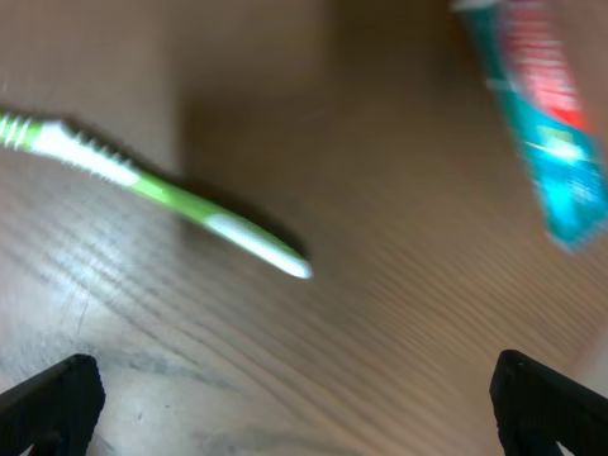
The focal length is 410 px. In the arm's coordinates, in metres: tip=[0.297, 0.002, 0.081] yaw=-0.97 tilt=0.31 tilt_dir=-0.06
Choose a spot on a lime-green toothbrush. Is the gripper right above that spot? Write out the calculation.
Lime-green toothbrush: pixel (43, 138)
Spot straight below the gripper: (245, 262)
Gap right in the picture: about -0.075 m
Gap up in the picture: about 0.053 m
Picture right, in the arm's axes = (cos(yaw), sin(yaw)) = (cos(-0.97), sin(-0.97)) = (0.565, -0.825)
Picture up, in the arm's axes = (-sin(yaw), cos(yaw)) = (0.825, 0.565)
Move = gap right * picture right + gap up * picture up = -0.075 * (0.565, -0.825) + 0.053 * (0.825, 0.565) = (0.001, 0.092) m
New position = tip + move = (0.297, 0.002) + (0.001, 0.092) = (0.298, 0.094) m
Length of the move = sqrt(0.001^2 + 0.092^2) = 0.092 m
Lined up (within 0.02 m)? 0.092 >= 0.02, so no
